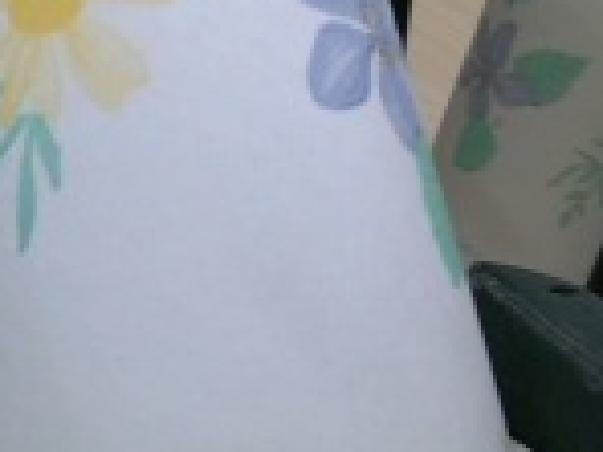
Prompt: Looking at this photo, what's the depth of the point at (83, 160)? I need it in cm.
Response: approximately 5.7 cm

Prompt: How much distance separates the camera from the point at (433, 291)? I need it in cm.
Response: approximately 6.5 cm

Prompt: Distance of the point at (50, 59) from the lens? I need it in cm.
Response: approximately 5.8 cm

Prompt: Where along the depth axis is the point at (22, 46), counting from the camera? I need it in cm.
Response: approximately 5.8 cm

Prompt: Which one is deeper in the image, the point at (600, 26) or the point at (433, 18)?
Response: the point at (433, 18)

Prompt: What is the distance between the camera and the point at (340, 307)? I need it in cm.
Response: approximately 5.9 cm

